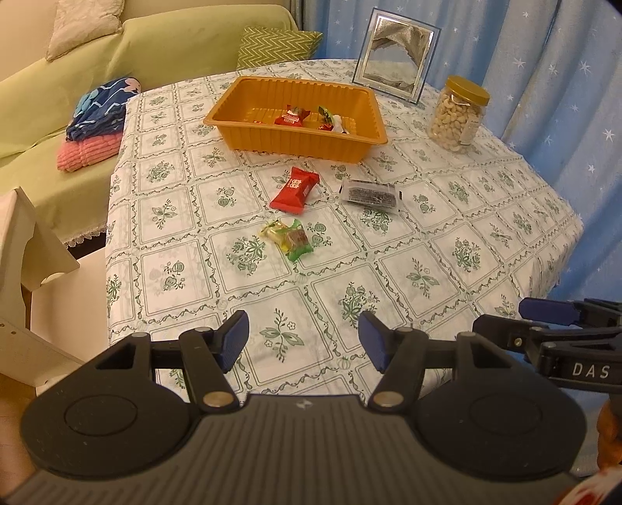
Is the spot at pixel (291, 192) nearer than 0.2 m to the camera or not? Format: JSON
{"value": false}
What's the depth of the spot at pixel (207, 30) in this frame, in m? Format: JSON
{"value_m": 1.091}
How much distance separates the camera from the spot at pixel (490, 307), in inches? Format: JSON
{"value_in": 11.7}
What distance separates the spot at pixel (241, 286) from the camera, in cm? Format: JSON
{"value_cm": 29.6}
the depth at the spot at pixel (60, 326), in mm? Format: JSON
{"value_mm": 531}
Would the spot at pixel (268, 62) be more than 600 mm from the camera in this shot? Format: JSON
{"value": true}
